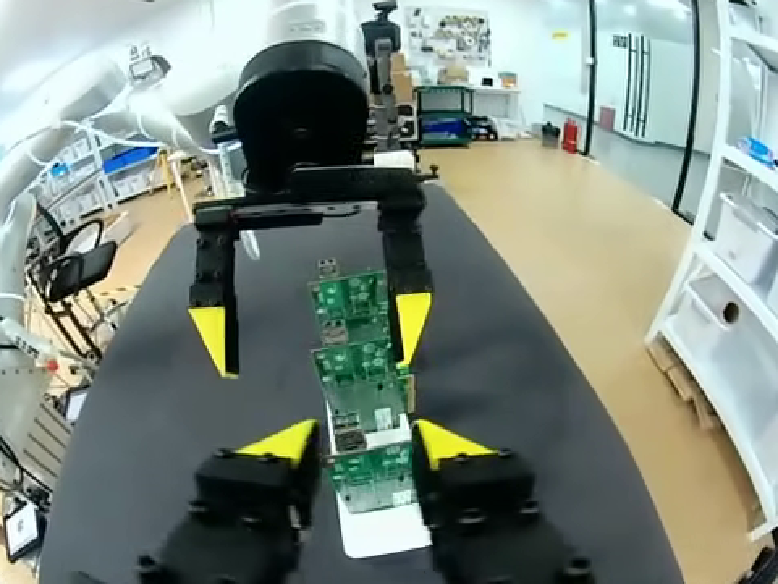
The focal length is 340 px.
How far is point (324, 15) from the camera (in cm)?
18.6
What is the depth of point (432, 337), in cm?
41.6
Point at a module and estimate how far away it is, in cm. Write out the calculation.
Location: (369, 392)
Edges: (322, 388), (411, 376)
Size in pixels = sqrt((411 - 322)^2 + (388 - 376)^2) = 90 px
Actual size: about 6.8 cm
Depth = focal length * actual size / size in pixels = 340 * 6.8 / 90 = 25.7 cm
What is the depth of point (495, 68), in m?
3.429
